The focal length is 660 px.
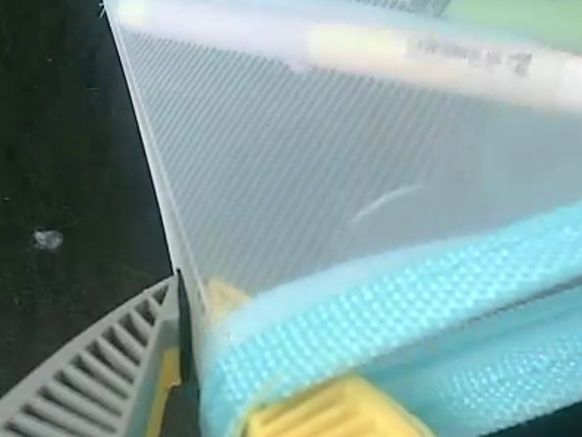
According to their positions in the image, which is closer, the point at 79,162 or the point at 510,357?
the point at 510,357

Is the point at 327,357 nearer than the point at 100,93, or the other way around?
the point at 327,357

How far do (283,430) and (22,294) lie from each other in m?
0.24

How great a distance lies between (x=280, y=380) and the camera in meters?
0.10

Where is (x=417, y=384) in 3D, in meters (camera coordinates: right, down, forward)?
(0.022, 0.028, 0.114)

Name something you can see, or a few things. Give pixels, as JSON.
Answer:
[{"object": "pouch", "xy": [362, 170]}, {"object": "white pen", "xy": [466, 60]}]

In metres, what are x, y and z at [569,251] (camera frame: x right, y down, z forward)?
(0.042, 0.005, 0.101)

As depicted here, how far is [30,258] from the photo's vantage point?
0.30m

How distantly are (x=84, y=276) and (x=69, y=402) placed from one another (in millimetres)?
207

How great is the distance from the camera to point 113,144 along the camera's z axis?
292mm

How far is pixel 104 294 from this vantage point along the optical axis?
0.29 meters

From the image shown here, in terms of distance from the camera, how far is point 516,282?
3.91 inches

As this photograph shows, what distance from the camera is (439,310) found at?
0.10 m

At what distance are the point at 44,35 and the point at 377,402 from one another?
0.26 meters

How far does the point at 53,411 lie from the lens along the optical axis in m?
0.09

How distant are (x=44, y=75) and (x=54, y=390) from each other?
0.23 m

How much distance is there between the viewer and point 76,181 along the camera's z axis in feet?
0.96
